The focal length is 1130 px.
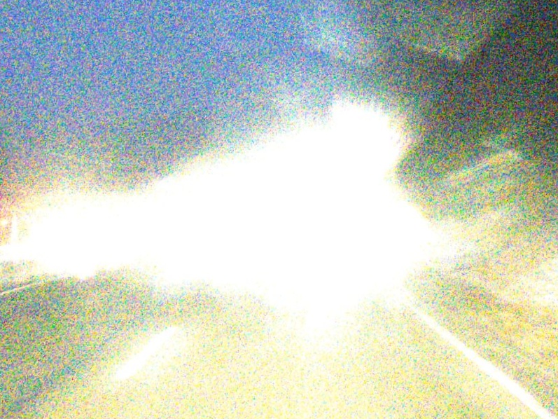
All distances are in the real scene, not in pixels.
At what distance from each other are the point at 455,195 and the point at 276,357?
108 ft

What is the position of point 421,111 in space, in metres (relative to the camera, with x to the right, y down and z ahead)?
(6.57, -4.28, 51.84)

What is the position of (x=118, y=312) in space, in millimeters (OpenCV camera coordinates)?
(-2388, 1471, 16993)

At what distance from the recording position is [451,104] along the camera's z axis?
52.3 m

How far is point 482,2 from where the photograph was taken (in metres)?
32.7

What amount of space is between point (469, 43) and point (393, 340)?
33237mm

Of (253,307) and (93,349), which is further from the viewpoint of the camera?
(253,307)

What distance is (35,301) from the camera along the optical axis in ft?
62.2

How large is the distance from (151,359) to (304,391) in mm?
2488

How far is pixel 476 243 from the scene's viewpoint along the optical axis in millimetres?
34453

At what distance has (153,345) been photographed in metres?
12.7

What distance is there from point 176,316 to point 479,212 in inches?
871

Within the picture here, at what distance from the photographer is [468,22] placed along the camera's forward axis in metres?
32.0

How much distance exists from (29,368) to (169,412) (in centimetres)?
294

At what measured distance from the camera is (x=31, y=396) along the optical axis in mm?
9484

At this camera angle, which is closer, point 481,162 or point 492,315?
point 492,315

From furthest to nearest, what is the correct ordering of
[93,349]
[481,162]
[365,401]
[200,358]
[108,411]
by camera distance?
[481,162], [93,349], [200,358], [365,401], [108,411]

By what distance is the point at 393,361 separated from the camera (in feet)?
37.7

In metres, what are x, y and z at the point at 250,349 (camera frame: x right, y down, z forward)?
(-0.31, 1.44, 12.21)

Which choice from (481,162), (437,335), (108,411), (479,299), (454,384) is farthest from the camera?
(481,162)

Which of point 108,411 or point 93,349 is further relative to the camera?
point 93,349

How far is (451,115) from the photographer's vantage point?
5131cm

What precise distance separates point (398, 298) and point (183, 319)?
4.88 m
